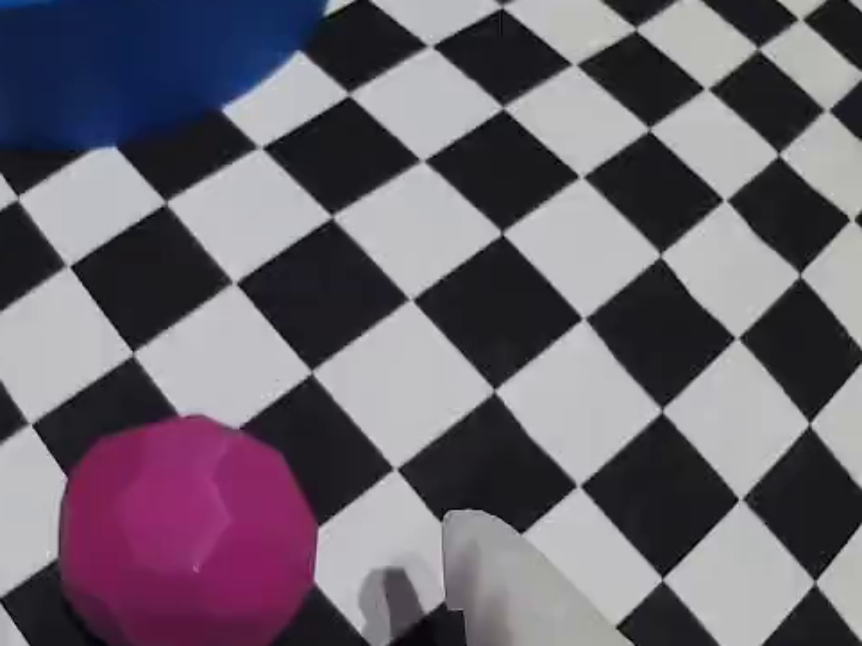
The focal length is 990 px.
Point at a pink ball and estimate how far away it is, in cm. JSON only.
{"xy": [186, 546], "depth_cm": 10.8}
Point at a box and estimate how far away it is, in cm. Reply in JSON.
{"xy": [95, 31], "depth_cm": 14.1}
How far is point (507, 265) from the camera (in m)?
0.161
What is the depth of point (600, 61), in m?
0.181
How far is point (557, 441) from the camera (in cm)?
14.9
